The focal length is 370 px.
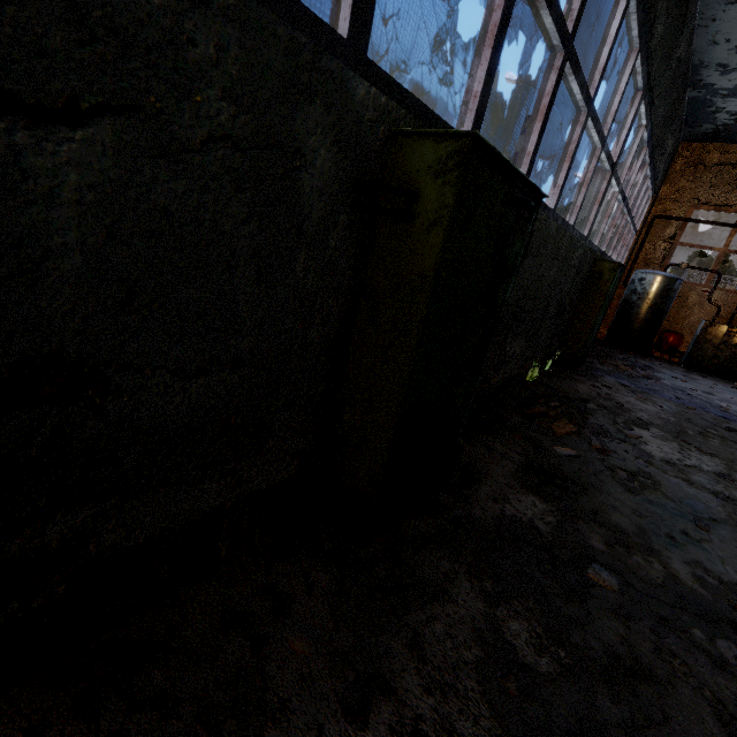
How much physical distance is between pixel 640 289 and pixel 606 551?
1262cm

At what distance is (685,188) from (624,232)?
4371 millimetres

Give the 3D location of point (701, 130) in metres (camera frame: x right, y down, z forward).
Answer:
(10.14, -7.23, 11.20)

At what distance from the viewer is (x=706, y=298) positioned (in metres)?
12.5

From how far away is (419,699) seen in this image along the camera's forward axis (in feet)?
5.69

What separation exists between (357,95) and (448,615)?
279cm

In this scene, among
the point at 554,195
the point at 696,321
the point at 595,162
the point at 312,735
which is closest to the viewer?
the point at 312,735

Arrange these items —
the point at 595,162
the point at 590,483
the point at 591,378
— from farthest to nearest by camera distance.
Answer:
the point at 591,378, the point at 595,162, the point at 590,483

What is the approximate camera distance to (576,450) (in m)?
4.61

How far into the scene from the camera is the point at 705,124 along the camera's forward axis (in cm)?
1080

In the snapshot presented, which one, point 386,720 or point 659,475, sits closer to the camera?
point 386,720

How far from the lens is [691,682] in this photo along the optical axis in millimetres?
2094

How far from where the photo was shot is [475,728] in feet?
5.49

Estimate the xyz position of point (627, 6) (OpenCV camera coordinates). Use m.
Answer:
(2.79, -3.91, 3.98)

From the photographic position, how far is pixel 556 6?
2838 millimetres

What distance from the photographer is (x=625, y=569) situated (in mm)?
2830

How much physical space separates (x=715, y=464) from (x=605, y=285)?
13.8 ft

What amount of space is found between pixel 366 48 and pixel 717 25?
9818mm

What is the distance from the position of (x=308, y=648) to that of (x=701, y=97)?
564 inches

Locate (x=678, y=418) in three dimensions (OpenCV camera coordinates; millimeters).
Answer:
(5728, 924, 6801)

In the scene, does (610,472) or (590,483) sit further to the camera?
(610,472)

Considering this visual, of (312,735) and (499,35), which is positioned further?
(499,35)

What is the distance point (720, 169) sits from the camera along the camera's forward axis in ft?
38.9
